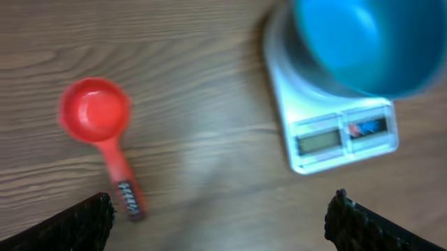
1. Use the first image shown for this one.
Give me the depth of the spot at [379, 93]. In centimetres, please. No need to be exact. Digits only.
24
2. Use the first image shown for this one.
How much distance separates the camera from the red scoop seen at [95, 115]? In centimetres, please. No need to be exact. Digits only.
24
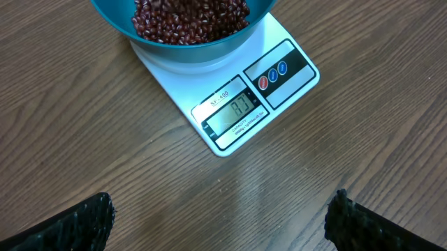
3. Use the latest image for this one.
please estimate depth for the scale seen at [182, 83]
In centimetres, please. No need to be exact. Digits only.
25
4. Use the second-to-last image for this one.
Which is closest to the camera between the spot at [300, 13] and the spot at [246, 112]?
spot at [300, 13]
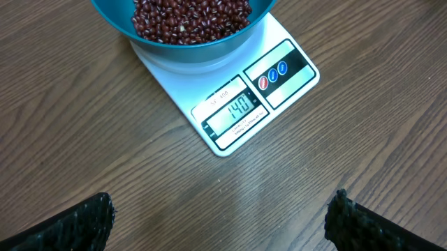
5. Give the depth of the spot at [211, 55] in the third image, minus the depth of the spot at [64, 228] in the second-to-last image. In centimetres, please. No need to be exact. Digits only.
13
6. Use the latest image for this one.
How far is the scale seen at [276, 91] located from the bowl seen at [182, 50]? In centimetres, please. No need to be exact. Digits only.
12
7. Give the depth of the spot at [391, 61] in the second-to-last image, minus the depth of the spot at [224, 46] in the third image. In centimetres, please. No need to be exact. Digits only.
10
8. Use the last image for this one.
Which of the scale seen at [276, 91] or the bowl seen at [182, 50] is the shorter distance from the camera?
bowl
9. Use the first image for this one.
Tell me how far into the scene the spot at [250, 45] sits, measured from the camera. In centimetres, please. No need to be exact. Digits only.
29
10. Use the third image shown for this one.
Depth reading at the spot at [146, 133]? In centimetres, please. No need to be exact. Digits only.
26
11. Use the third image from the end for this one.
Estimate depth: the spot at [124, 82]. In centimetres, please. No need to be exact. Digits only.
26
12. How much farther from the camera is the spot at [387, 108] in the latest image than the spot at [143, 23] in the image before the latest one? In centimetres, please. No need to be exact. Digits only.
4
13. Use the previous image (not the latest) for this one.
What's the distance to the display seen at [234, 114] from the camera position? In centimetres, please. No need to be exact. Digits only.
25
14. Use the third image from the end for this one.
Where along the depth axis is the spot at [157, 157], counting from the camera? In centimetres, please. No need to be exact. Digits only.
26
